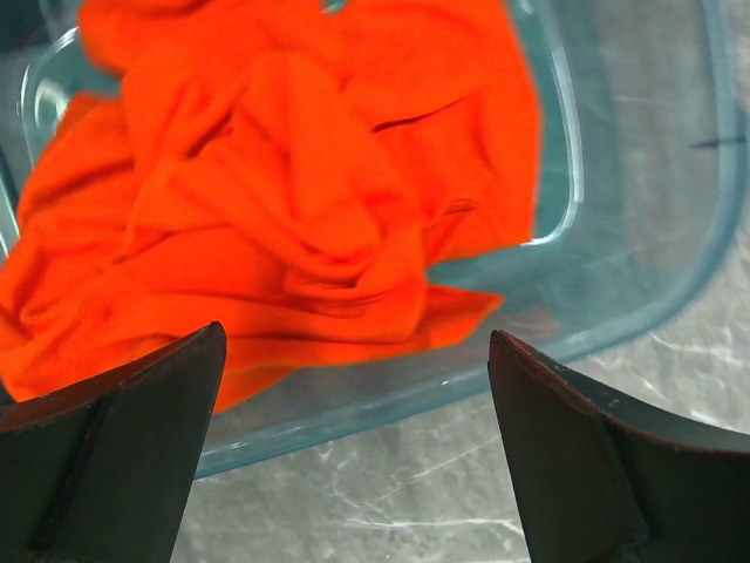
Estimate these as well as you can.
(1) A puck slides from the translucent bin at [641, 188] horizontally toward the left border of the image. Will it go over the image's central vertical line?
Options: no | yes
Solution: yes
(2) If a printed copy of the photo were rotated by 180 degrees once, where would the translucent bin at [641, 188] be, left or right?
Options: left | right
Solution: left
